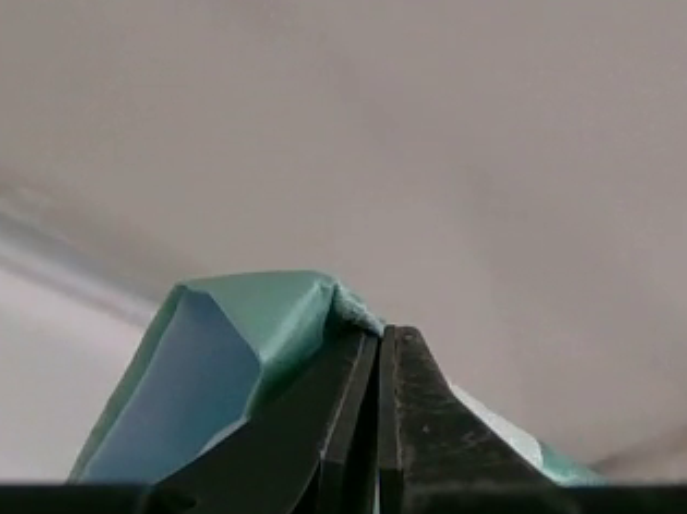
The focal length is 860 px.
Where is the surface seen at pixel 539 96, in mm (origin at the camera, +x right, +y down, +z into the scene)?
(132, -107, 562)

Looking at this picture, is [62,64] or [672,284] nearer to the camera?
[62,64]

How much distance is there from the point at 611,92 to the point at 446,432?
51.5 centimetres

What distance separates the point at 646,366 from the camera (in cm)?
88.5

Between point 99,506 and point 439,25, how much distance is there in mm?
504

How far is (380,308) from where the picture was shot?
0.76 metres

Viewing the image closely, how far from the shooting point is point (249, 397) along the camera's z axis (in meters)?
0.13

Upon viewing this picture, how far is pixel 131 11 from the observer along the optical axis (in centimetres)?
49.5

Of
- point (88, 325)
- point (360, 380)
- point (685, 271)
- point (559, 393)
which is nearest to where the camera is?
point (360, 380)

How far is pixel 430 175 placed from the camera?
62.3 centimetres

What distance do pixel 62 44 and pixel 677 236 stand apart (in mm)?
497

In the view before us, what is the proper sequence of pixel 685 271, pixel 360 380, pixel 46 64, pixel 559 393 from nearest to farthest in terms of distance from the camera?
pixel 360 380
pixel 46 64
pixel 685 271
pixel 559 393

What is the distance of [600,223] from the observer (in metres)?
0.68

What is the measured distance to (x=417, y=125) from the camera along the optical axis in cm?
57.9

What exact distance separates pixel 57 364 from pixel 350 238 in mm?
233

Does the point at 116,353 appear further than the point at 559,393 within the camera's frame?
No

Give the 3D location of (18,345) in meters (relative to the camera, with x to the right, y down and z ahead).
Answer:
(-0.216, 0.059, 0.588)

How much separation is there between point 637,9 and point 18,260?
1.487 ft

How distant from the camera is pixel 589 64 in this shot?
54.0cm

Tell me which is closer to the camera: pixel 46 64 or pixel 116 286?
pixel 46 64

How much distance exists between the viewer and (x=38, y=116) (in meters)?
0.56

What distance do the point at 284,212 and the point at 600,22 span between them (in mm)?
267

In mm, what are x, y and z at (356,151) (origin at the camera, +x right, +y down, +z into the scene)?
(10, -74, 597)
